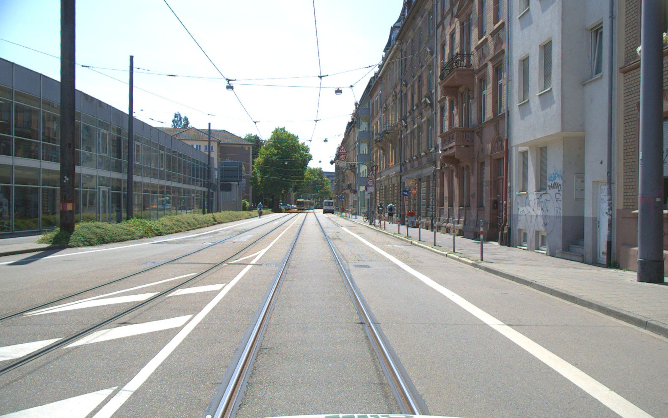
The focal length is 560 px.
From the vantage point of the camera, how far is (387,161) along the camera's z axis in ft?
182

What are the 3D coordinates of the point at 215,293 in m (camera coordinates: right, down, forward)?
(-2.10, 1.43, 9.57)

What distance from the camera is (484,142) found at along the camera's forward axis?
24447 mm

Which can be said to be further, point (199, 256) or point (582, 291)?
point (199, 256)

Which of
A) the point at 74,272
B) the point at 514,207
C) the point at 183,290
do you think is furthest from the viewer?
the point at 514,207

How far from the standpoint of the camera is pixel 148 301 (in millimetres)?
8851

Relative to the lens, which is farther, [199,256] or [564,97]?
[199,256]

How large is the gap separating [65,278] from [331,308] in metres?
6.31

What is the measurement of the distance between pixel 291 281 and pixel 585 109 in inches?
378

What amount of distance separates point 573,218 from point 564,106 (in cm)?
333

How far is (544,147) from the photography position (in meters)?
18.3

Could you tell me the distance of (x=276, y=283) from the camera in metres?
11.1

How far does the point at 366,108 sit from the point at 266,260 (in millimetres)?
56994

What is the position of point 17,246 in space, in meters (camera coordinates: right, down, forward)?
(-10.89, 1.31, 19.02)

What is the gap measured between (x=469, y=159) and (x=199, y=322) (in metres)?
20.6

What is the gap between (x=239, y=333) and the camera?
676cm

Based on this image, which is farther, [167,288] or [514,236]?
[514,236]

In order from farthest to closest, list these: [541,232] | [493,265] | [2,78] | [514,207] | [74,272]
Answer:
[2,78] > [514,207] > [541,232] > [493,265] > [74,272]

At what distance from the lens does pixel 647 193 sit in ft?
36.2

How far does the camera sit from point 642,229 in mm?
11146

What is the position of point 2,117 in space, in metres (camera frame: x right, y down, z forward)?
(-18.06, -4.48, 30.09)

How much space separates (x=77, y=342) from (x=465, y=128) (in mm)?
22163

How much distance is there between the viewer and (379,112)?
61788mm
